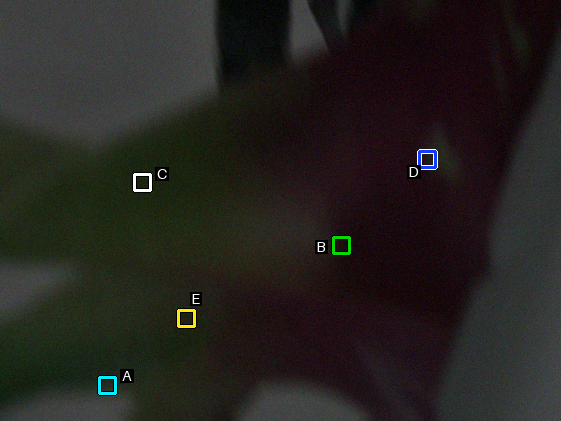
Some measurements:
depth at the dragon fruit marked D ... 8.8 centimeters
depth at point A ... 14.2 centimeters
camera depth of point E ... 12.7 centimeters
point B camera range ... 9.3 centimeters
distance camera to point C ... 10.3 centimeters
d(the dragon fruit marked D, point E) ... 5.3 centimeters
